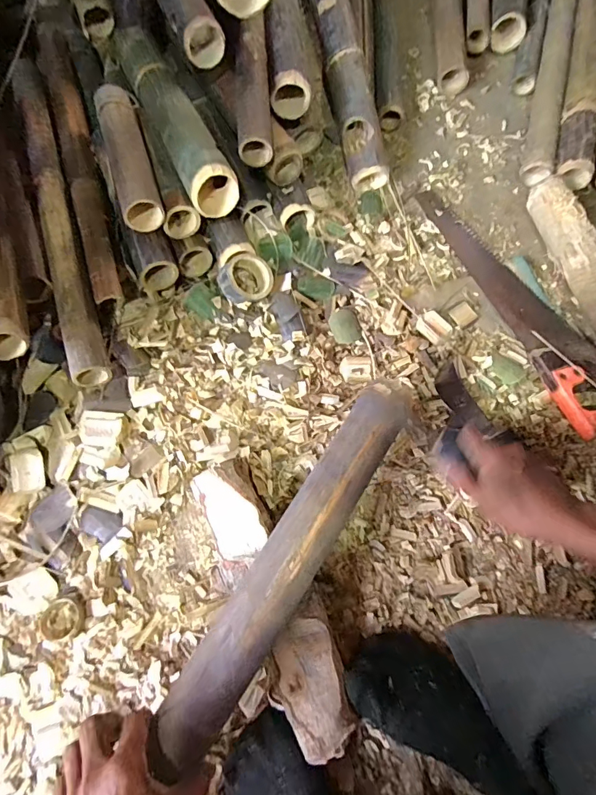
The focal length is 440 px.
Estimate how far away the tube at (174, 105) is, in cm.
68.4
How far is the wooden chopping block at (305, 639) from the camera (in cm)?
52.5
